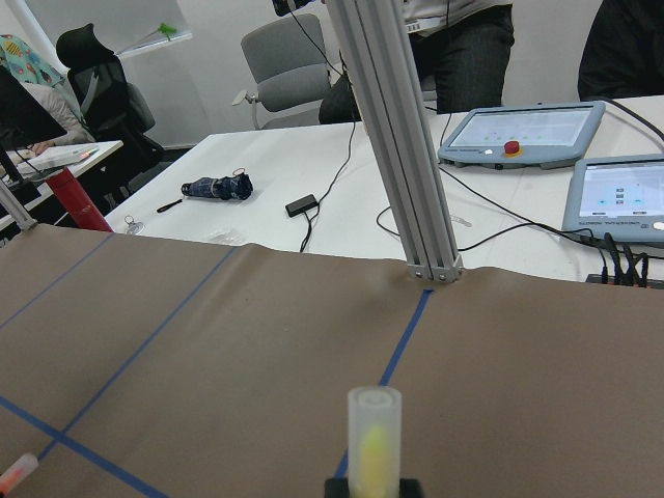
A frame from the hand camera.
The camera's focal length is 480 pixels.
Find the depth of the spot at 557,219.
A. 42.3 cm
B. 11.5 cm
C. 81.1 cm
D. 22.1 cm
C
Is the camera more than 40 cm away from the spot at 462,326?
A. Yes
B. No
A
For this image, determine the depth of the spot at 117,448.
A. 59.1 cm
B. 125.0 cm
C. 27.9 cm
A
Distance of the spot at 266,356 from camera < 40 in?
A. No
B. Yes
B
